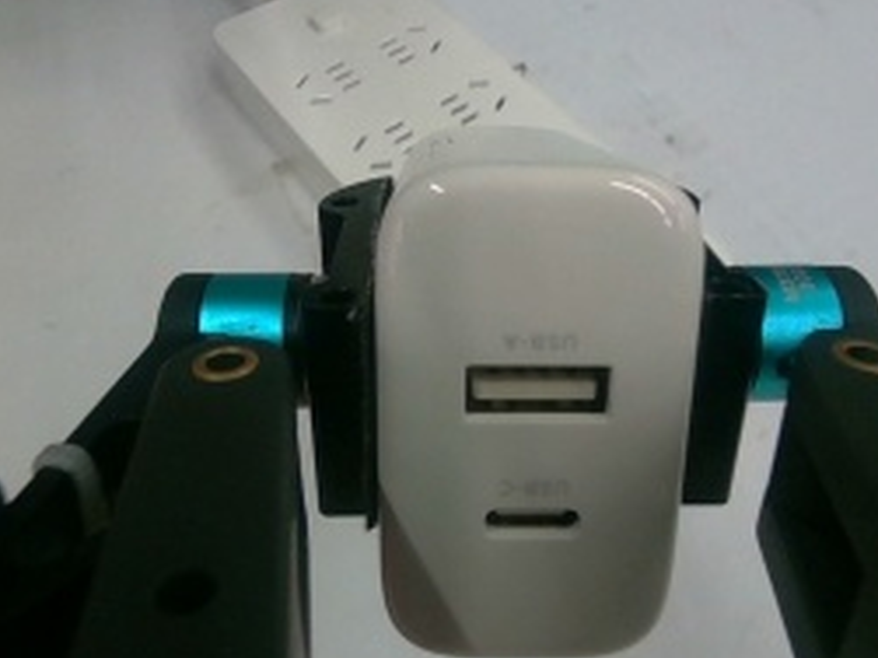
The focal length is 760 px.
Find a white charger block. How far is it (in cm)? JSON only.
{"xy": [536, 404], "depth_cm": 8.3}
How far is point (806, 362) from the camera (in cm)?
7.6
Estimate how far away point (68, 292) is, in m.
0.27
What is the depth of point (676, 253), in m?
0.08
